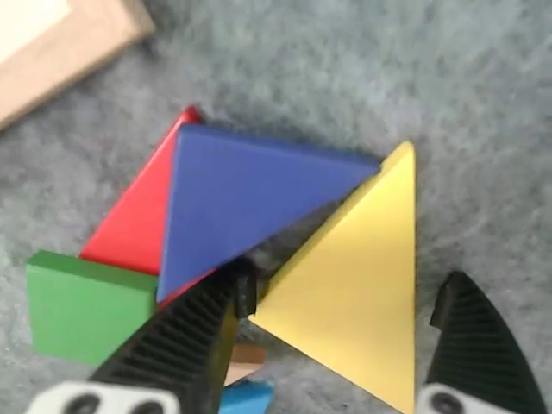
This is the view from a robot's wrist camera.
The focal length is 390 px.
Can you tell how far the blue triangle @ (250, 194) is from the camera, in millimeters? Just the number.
94

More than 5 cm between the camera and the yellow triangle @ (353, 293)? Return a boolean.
true

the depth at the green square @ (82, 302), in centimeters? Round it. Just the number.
11

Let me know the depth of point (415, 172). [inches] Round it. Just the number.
4

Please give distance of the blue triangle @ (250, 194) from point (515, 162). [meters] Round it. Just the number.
0.07

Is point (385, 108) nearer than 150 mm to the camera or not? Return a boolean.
true

